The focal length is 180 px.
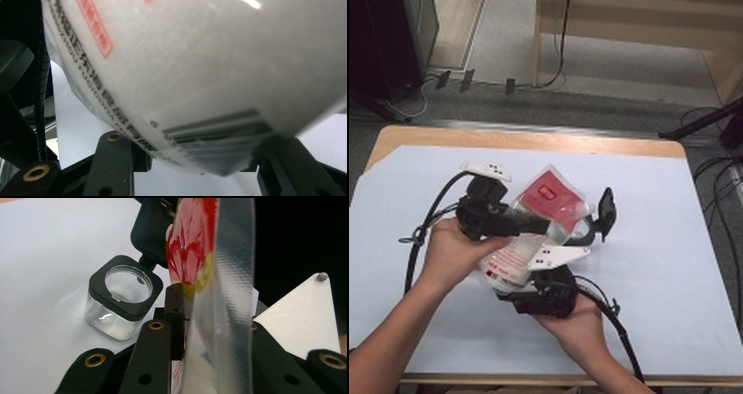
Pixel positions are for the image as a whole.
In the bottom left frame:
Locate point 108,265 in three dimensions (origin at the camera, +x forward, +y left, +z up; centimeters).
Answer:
(21.0, 7.7, 3.7)

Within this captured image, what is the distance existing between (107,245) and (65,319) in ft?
0.54

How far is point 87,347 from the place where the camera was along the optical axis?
0.746 feet

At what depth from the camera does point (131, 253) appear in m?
0.35

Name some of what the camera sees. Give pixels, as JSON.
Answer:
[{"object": "small clear jar", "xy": [122, 303]}, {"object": "clear sealed strip", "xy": [223, 280]}]

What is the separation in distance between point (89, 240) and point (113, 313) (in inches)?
7.80

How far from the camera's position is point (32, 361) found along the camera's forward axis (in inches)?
7.68

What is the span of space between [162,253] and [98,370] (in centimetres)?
18.0

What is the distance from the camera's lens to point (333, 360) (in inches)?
2.41

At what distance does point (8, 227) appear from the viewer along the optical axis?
0.27 meters

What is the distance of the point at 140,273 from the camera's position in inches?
9.20

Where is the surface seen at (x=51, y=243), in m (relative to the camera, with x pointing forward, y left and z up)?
(0.288, 0.200, 0.086)

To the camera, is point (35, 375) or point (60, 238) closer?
point (35, 375)

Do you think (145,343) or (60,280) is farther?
(60,280)

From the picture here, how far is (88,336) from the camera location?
0.23m

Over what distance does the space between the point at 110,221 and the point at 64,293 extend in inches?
7.87

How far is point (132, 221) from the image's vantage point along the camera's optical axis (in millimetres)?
410
